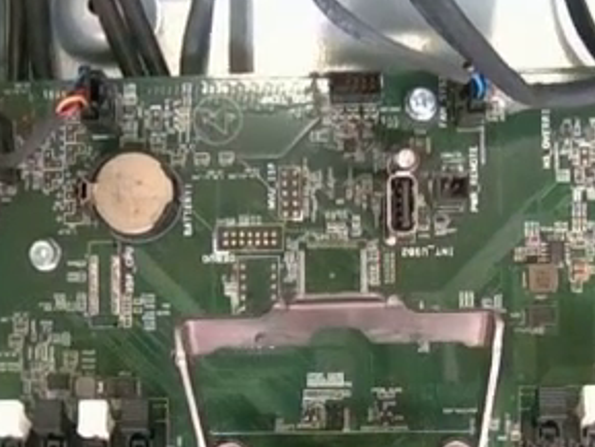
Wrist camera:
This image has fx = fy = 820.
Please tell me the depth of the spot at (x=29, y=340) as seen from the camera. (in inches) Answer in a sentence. The spot at (x=29, y=340) appears at a camera distance of 8.0 in.
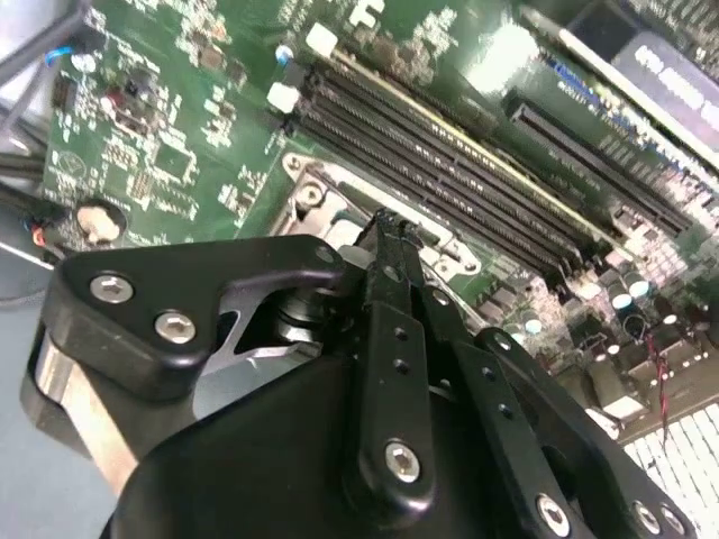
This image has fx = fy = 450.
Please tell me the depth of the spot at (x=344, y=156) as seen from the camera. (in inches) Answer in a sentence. The spot at (x=344, y=156) appears at a camera distance of 7.1 in.
